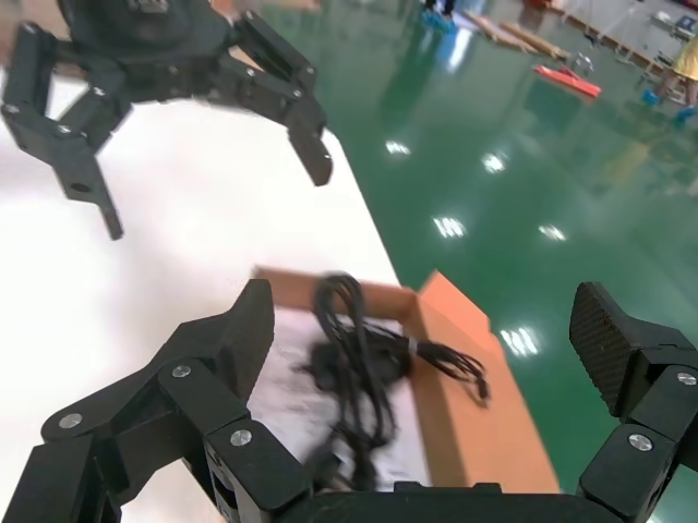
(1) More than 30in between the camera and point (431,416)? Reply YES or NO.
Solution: NO
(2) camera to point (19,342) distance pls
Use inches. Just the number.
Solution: 15.4
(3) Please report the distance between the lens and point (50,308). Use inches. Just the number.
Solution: 16.4
